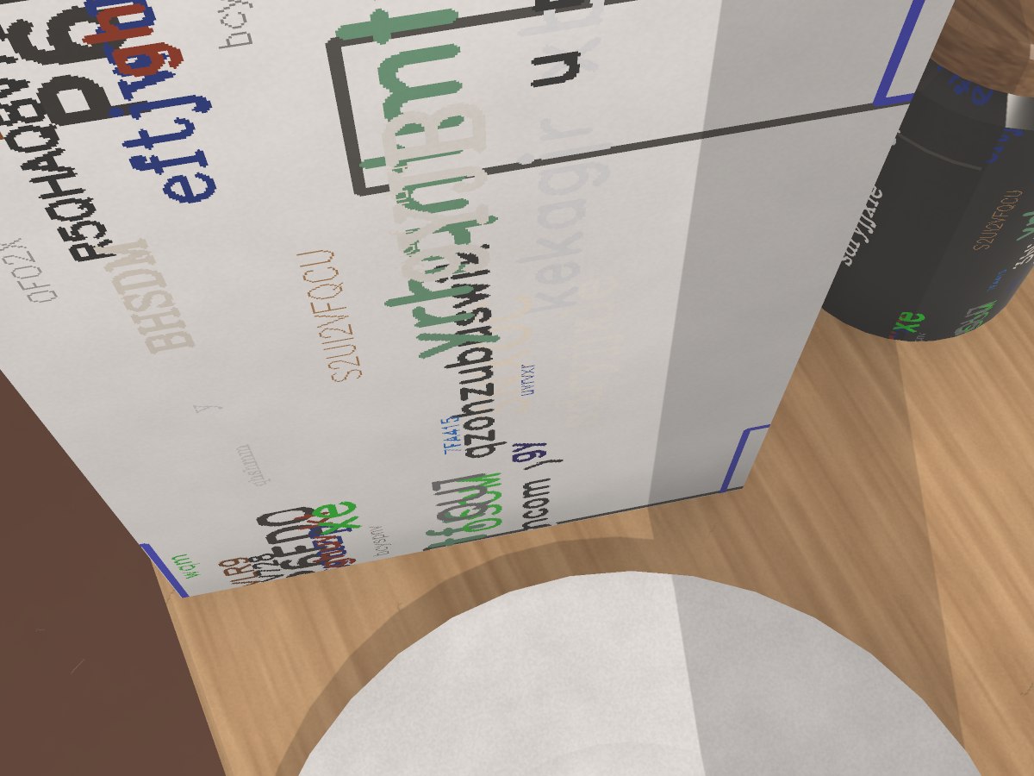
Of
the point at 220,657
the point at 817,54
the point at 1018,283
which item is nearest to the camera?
the point at 817,54

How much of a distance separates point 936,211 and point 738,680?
122 mm

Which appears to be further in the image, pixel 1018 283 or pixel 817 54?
pixel 1018 283

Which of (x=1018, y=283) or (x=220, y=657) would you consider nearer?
(x=220, y=657)

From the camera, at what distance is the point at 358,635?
329 millimetres

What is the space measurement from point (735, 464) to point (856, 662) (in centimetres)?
5.7

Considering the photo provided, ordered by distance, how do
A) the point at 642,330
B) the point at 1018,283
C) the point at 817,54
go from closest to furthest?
1. the point at 817,54
2. the point at 642,330
3. the point at 1018,283

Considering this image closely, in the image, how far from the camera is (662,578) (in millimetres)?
315

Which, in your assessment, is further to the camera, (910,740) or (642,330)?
(910,740)

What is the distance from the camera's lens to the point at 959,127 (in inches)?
11.01

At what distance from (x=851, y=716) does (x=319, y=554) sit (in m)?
0.136

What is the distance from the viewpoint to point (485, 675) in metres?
0.310

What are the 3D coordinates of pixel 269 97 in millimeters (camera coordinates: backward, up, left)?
(-169, 38, 33)

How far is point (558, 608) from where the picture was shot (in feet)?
1.029

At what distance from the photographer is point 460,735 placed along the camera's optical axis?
12.10 inches

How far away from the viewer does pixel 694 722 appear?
0.313 meters

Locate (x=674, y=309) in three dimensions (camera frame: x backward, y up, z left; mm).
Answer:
(-245, 15, -30)

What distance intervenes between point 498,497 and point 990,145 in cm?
13.9

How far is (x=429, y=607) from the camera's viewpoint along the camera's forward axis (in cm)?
33.2

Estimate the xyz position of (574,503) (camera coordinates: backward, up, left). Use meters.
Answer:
(-0.330, -0.030, -0.015)

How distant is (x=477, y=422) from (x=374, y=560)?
0.081 meters

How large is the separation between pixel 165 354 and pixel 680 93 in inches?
3.89

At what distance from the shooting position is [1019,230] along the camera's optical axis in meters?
0.312
